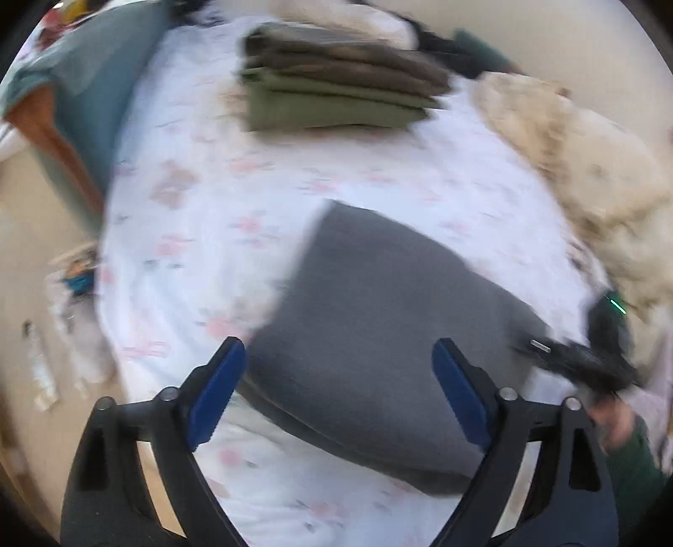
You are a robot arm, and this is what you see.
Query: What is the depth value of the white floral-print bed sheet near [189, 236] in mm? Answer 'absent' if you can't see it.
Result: 235
